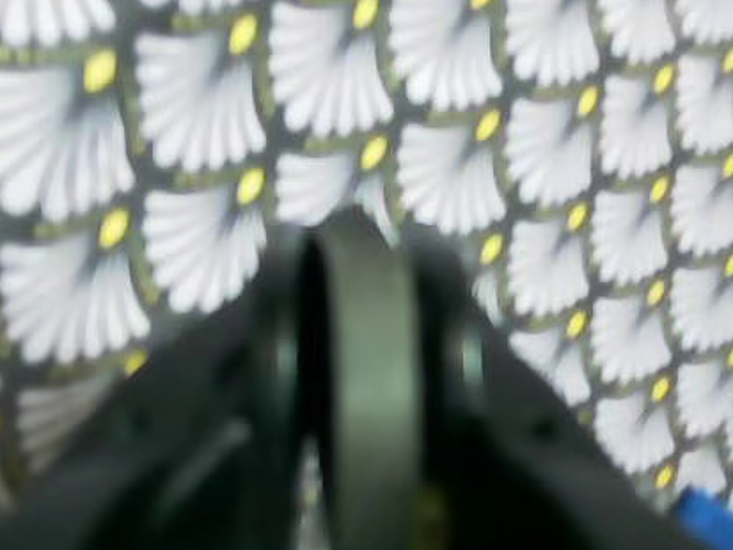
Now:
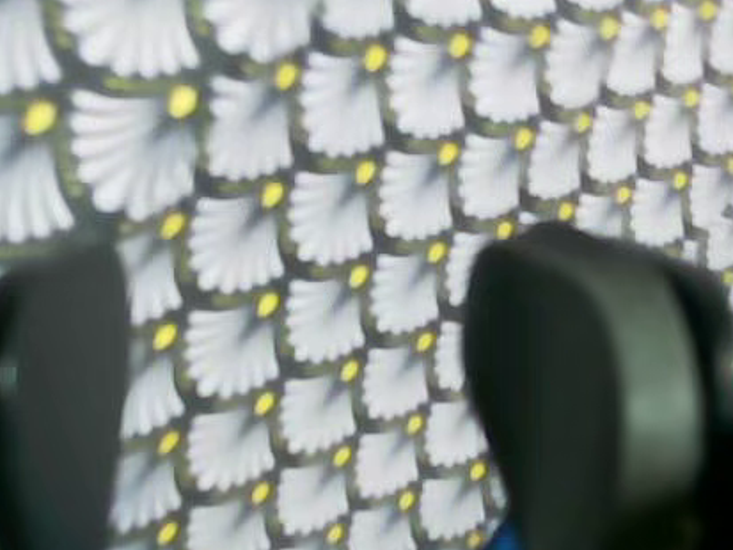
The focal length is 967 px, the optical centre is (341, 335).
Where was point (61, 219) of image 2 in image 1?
out of view
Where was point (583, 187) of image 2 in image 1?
[594, 294]
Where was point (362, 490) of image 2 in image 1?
out of view
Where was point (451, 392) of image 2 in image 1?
out of view
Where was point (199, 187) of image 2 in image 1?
[20, 378]
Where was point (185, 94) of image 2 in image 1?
out of view
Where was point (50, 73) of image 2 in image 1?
out of view
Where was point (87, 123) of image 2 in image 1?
out of view
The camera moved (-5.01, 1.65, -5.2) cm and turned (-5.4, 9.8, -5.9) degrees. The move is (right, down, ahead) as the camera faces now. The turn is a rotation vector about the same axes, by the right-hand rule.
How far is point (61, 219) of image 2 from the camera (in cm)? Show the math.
In image 1: out of view, so can't triangulate
Depth ~ 18.3 cm
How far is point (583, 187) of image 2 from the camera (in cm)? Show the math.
In image 1: (594, 294)
Lens distortion: small
Corrected for the turn = (594, 294) rotated by (5.4, -9.8, 5.9) degrees = (432, 222)
Disparity in x = 432 - 583 = -151 px
Pixels from centre = 432 - 341 = 91 px
Depth = (focal length * move right - pixels from centre * move ahead) / disparity = (967 * (-5.01) - 91 * (-5.2)) / (-151) = (-4844.67 - (-473.2)) / (-151) = -4371.47 / (-151) = 29.0 cm
